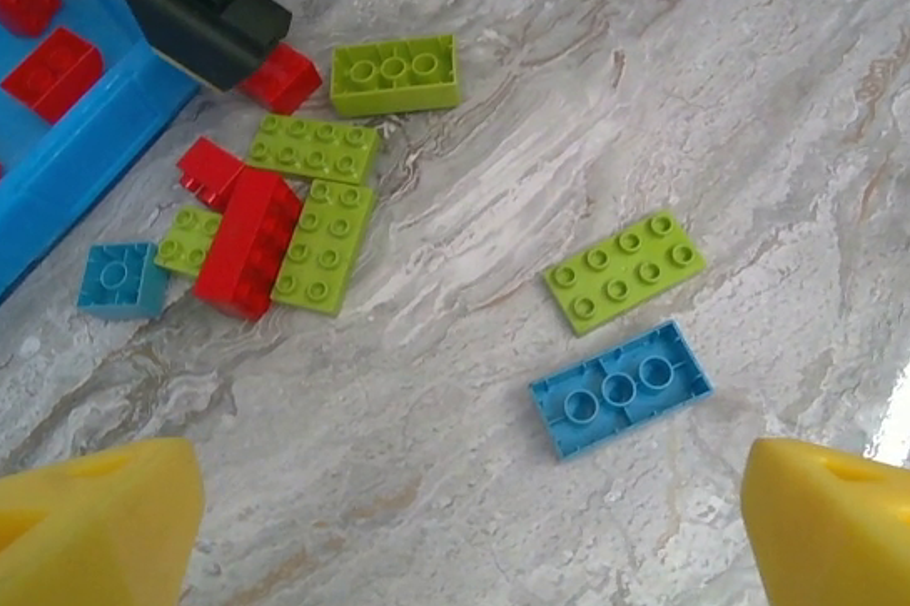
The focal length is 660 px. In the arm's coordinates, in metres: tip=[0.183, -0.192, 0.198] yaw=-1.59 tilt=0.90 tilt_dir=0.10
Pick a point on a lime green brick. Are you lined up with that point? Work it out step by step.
Lime green brick: at (623, 269)
Going straight down, the gripper lands at: (540, 518)
Offset right in the image ≈ 0.041 m
Offset up in the image ≈ 0.099 m
Image right, in the arm's axes = (cos(yaw), sin(yaw)) = (cos(-1.59), sin(-1.59)) = (-0.019, -1.000)
Image up, in the arm's axes = (-sin(yaw), cos(yaw)) = (1.000, -0.019)
Move = offset right * image right + offset up * image up = 0.041 * (-0.019, -1.000) + 0.099 * (1.000, -0.019) = (0.098, -0.043) m
New position = tip + move = (0.183, -0.192) + (0.098, -0.043) = (0.281, -0.235) m
Length of the move = sqrt(0.098^2 + (-0.043)^2) = 0.107 m
Lined up (within 0.02 m)? 0.107 >= 0.02, so no
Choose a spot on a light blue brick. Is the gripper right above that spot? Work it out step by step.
Light blue brick: at (620, 388)
Going straight down, the gripper lands at: (540, 518)
Offset right in the image ≈ 0.034 m
Offset up in the image ≈ 0.047 m
Image right, in the arm's axes = (cos(yaw), sin(yaw)) = (cos(-1.59), sin(-1.59)) = (-0.019, -1.000)
Image up, in the arm's axes = (-sin(yaw), cos(yaw)) = (1.000, -0.019)
Move = offset right * image right + offset up * image up = 0.034 * (-0.019, -1.000) + 0.047 * (1.000, -0.019) = (0.046, -0.035) m
New position = tip + move = (0.183, -0.192) + (0.046, -0.035) = (0.229, -0.227) m
Length of the move = sqrt(0.046^2 + (-0.035)^2) = 0.058 m
Lined up (within 0.02 m)? 0.058 >= 0.02, so no
